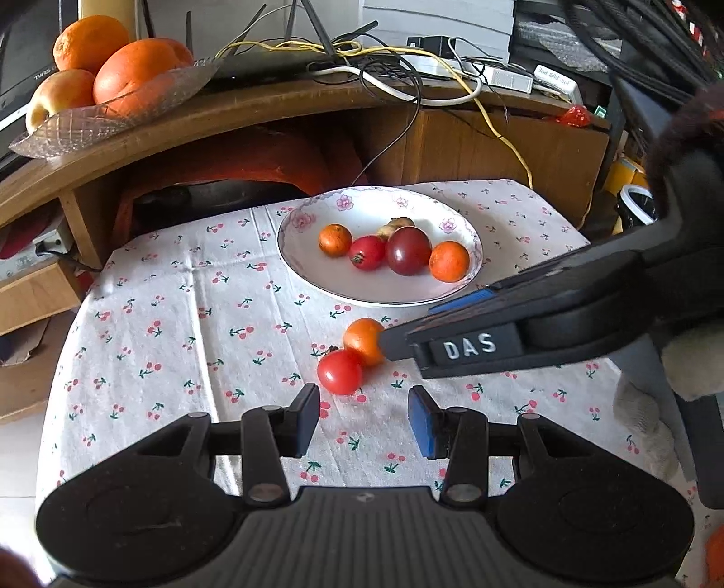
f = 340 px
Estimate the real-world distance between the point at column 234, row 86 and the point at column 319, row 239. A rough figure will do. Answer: 0.24 metres
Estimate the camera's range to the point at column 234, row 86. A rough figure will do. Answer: 0.32 metres
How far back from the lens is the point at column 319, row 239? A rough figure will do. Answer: 0.30 metres
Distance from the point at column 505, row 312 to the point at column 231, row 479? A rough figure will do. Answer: 0.17 metres
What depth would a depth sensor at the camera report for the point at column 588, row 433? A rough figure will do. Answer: 0.20 metres
